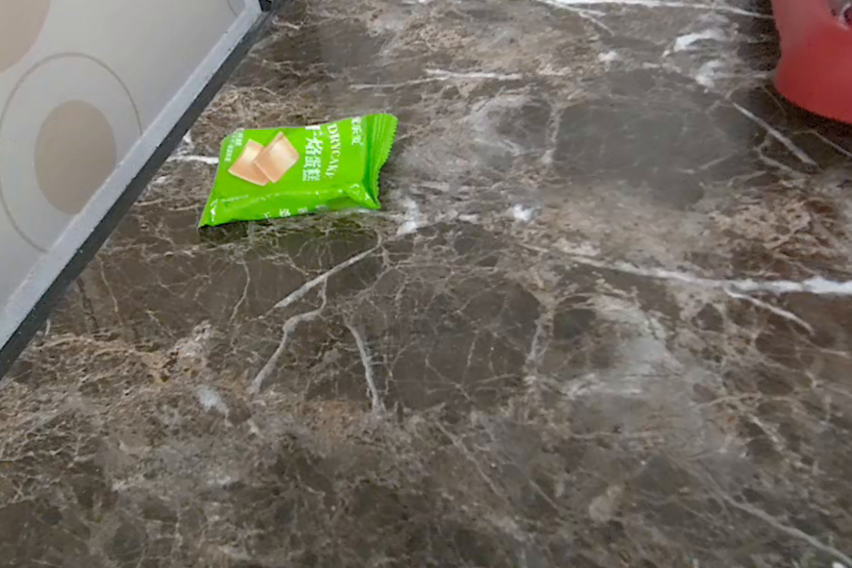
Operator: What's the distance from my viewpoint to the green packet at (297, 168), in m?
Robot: 0.268
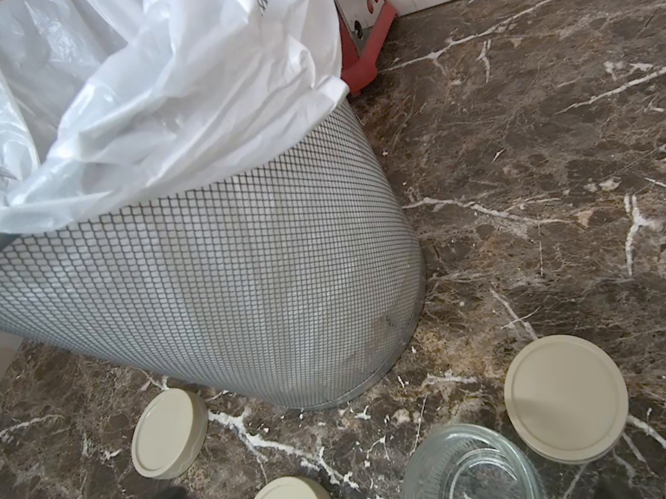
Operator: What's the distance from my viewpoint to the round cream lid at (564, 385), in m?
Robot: 0.290
